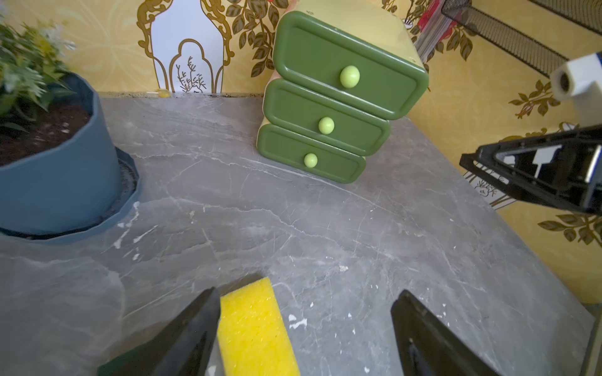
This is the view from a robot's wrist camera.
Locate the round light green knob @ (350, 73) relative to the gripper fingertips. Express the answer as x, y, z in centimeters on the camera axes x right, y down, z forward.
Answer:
(5.6, -17.2, 15.6)
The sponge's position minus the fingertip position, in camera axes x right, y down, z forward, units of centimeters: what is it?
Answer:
(-5.0, 11.4, 12.6)
